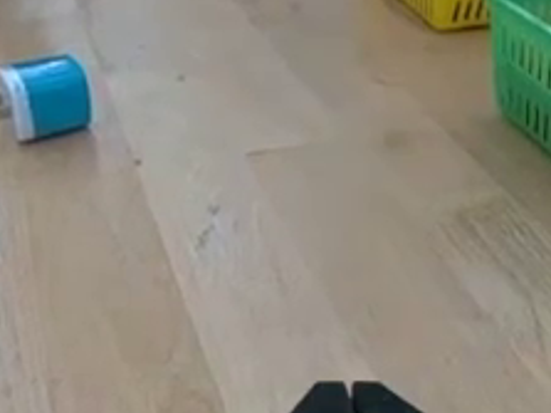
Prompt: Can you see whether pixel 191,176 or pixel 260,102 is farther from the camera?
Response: Pixel 260,102

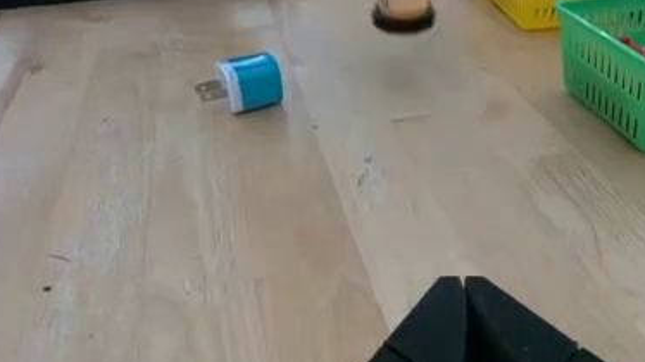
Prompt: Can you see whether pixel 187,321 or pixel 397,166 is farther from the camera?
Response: Pixel 397,166

